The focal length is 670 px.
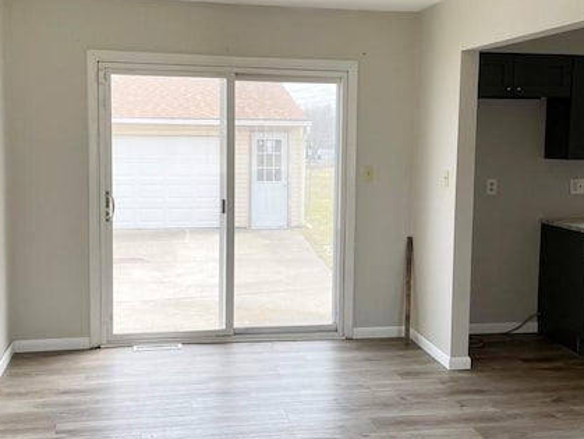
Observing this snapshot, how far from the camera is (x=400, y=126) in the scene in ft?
16.0

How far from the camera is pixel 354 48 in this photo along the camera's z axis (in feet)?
15.6

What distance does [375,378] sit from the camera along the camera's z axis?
4181 mm

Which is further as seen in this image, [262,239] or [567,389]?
[262,239]

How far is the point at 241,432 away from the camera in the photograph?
337 centimetres

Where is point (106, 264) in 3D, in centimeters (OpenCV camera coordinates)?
(-127, 30, 457)

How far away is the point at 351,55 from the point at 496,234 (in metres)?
1.72

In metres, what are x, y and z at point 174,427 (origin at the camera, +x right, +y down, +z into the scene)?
(-0.59, 1.05, 3.42)

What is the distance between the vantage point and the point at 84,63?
436 centimetres

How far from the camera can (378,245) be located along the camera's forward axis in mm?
4970

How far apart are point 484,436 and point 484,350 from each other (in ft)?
4.83

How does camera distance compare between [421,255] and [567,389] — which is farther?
[421,255]

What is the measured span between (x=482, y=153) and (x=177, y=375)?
2.67 m

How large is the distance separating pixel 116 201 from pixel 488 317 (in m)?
2.90

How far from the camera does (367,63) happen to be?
15.7 ft

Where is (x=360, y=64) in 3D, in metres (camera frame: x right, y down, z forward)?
(0.49, -1.11, 4.76)

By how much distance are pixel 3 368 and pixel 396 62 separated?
333 cm

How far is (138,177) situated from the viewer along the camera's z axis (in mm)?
4573

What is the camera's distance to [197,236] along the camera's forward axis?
474cm

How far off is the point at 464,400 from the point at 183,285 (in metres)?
2.06
